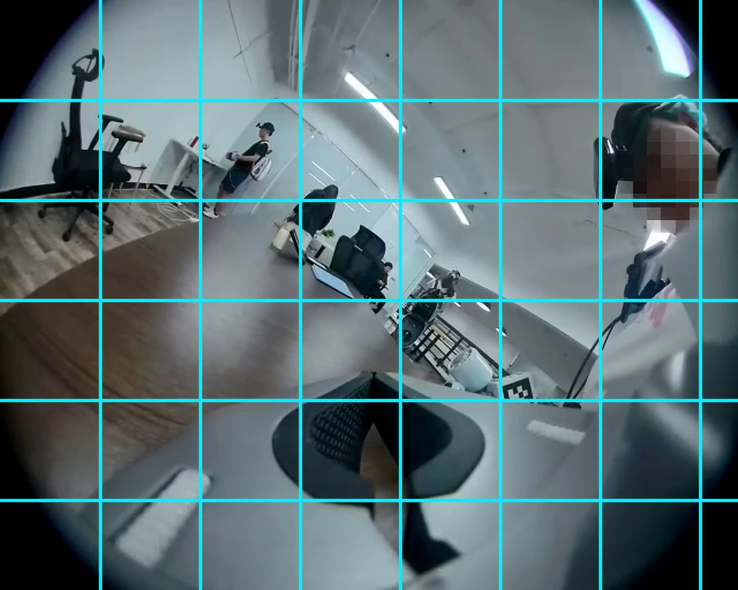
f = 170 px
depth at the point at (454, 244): 4.98 meters.
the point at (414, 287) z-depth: 5.02 meters.
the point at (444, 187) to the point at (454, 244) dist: 2.58 meters.
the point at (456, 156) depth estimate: 2.76 meters.
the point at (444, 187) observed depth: 2.77 meters.
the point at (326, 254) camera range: 3.40 meters.
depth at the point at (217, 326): 0.19 meters.
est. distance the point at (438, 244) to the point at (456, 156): 2.49 meters.
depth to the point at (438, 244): 4.84 meters.
